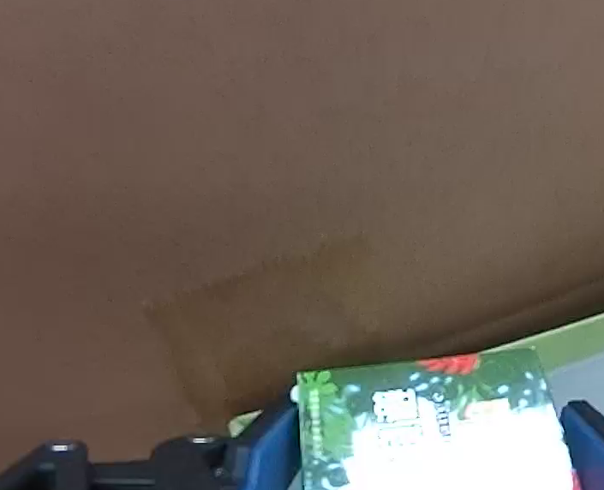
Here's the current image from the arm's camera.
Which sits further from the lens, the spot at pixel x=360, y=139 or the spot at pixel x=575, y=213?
It's the spot at pixel x=575, y=213.
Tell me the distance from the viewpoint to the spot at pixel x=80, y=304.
Around 172 mm.
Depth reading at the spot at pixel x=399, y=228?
195 mm or so.
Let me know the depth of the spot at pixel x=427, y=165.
I'd estimate 188 mm.
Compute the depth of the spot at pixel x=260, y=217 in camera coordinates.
The depth is 179 mm.
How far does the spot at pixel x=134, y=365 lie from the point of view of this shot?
Close to 186 mm.
